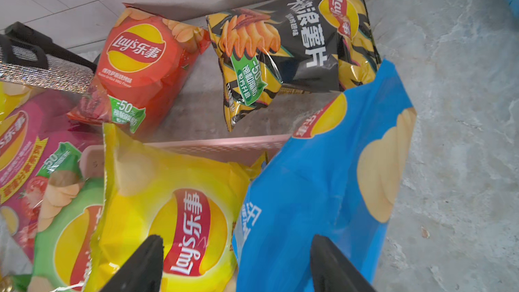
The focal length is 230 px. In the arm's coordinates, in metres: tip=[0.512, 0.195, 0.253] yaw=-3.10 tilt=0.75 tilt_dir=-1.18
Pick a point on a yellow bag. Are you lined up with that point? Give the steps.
Yellow bag: pixel (174, 196)
Where the gripper would land if lowered straight down: (289, 195)
Offset right in the picture ≈ -0.088 m
Offset up in the picture ≈ 0.007 m
Picture right, in the arm's axes = (cos(yaw), sin(yaw)) = (cos(-3.10), sin(-3.10)) = (-0.999, -0.042)
Picture up, in the arm's axes = (-sin(yaw), cos(yaw)) = (0.042, -0.999)
Move = offset right × picture right + offset up × picture up = -0.088 × (-0.999, -0.042) + 0.007 × (0.042, -0.999) = (0.088, -0.003) m
Goal = tip + move = (0.512, 0.195) + (0.088, -0.003) = (0.600, 0.192) m
Distance to move = √(0.088² + (-0.003)²) = 0.088 m
Lined up (within 0.02 m)? 0.088 ≥ 0.02, so no
